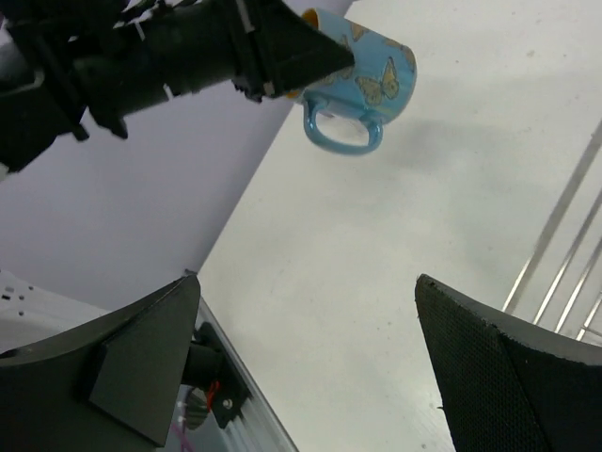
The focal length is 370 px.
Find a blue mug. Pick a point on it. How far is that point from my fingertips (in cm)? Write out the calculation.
Where the fingertips would meet: pixel (305, 276), depth ≈ 14.9 cm
Blue mug: pixel (369, 93), depth ≈ 34.3 cm
Forward = object depth − fingertip depth = 34.3 − 14.9 = 19.4 cm
Right of the fingertips ≈ 5.8 cm
Down from the fingertips ≈ -14.6 cm
Total distance = √(forward² + right² + down²) = √(19.4² + 5.8² + (-14.6)²) = 25.0 cm
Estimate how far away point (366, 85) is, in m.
0.338
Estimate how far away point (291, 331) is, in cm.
52.3
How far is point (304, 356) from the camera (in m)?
0.487
